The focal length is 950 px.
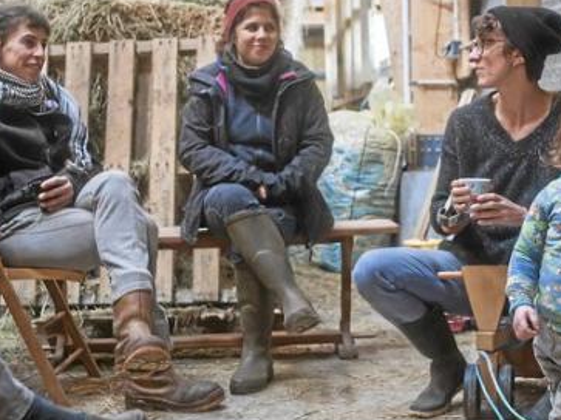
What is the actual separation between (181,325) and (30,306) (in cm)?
103

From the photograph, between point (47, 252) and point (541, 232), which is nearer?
point (541, 232)

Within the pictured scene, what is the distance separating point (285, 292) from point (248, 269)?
0.31m

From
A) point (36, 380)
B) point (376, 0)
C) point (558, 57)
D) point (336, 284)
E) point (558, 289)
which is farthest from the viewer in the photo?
point (376, 0)

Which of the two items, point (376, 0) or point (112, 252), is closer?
point (112, 252)

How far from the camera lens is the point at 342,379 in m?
4.00

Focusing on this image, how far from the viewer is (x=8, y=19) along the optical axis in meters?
3.84

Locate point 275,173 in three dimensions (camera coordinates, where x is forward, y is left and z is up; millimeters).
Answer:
(4192, 20, 160)

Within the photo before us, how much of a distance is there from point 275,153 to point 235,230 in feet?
1.66

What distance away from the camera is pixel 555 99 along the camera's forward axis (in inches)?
129

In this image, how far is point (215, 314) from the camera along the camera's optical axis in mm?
4860

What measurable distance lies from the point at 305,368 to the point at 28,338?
135 cm

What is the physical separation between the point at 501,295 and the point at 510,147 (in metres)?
0.55

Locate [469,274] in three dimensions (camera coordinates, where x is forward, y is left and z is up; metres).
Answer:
(2.97, -0.59, -0.20)

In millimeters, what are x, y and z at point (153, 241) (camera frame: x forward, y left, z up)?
(3793, 499, -125)

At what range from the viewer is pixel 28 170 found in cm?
384

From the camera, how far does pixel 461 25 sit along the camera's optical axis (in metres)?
6.89

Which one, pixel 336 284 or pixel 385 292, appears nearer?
pixel 385 292

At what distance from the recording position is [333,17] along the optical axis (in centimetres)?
1404

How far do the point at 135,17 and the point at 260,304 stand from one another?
8.63ft

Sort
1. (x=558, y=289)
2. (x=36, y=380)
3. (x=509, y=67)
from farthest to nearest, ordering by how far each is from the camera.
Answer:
(x=36, y=380)
(x=509, y=67)
(x=558, y=289)

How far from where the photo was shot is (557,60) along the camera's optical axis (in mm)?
4931

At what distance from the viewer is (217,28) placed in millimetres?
5860
